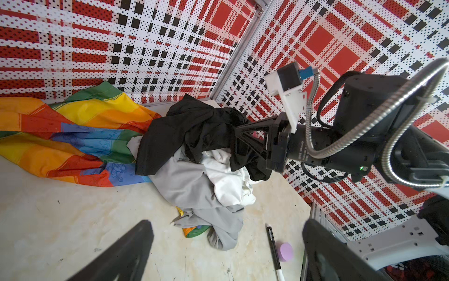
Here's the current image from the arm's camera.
The cloth at x=66, y=141 sideways from the fingers: how far? 13.9 inches left
Horizontal alignment with the black garment at x=197, y=125 requires moving which way, left or right? Left
How far does the hand need to go straight ahead to be even with the cloth at x=66, y=141? 9.9 inches
How far is the black garment at x=197, y=125 beyond where the jaws currently end, along the gripper axis? 13.1 inches
